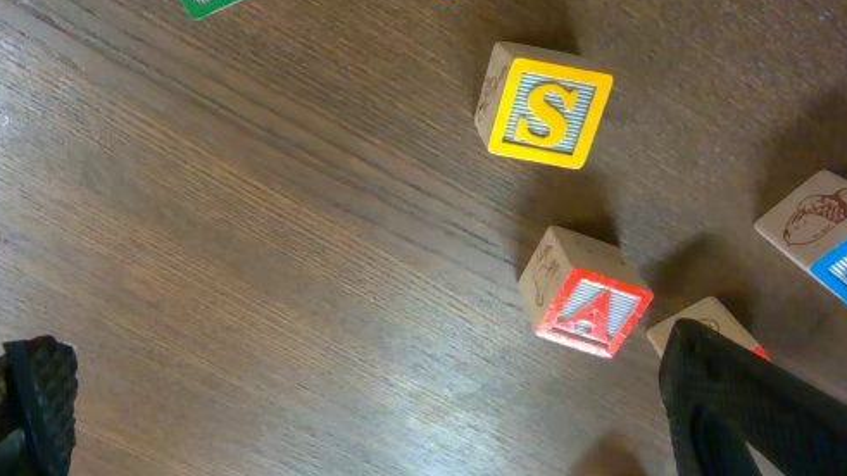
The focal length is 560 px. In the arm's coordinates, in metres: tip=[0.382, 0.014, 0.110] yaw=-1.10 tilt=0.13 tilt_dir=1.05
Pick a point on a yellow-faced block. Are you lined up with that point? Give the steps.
Yellow-faced block: pixel (544, 97)
Spot straight below the gripper: (372, 149)
Gap right in the picture: about 0.050 m
Gap up in the picture: about 0.028 m
Picture right, in the arm's axes = (cos(yaw), sin(yaw)) = (cos(-1.10), sin(-1.10)) = (0.454, -0.891)
Picture up, in the arm's axes = (-sin(yaw), cos(yaw)) = (0.891, 0.454)
Move = gap right * picture right + gap up * picture up = 0.050 * (0.454, -0.891) + 0.028 * (0.891, 0.454) = (0.048, -0.032) m
Goal = tip + move = (0.382, 0.014) + (0.048, -0.032) = (0.430, -0.018) m
Length of the move = sqrt(0.048^2 + (-0.032)^2) = 0.058 m
Lined up (within 0.02 m)? 0.058 >= 0.02, so no
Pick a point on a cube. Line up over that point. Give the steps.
Cube: pixel (830, 226)
Spot straight below the gripper: (372, 149)
Gap right in the picture: about 0.149 m
Gap up in the picture: about -0.013 m
Picture right, in the arm's axes = (cos(yaw), sin(yaw)) = (cos(-1.10), sin(-1.10)) = (0.454, -0.891)
Picture up, in the arm's axes = (-sin(yaw), cos(yaw)) = (0.891, 0.454)
Move = gap right * picture right + gap up * picture up = 0.149 * (0.454, -0.891) + (-0.013) * (0.891, 0.454) = (0.056, -0.139) m
Goal = tip + move = (0.382, 0.014) + (0.056, -0.139) = (0.438, -0.125) m
Length of the move = sqrt(0.056^2 + (-0.139)^2) = 0.150 m
Lined up already (within 0.02 m)? 0.150 >= 0.02, so no
